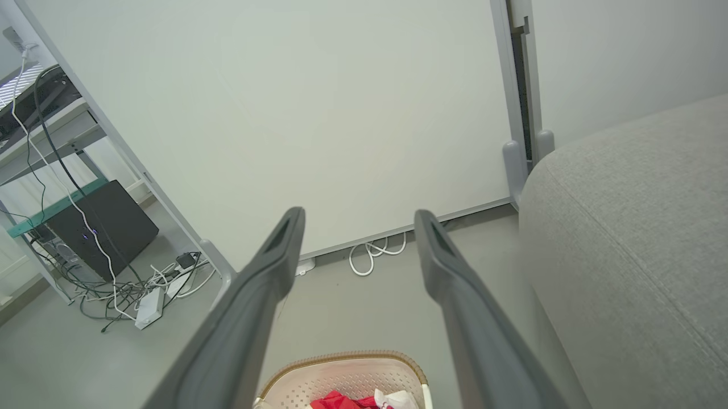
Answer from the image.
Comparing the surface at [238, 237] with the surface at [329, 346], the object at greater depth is the surface at [238, 237].
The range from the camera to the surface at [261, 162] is 74.8 cm.
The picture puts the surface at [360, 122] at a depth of 68.0 cm.
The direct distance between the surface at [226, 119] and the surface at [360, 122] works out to 33.7 cm.
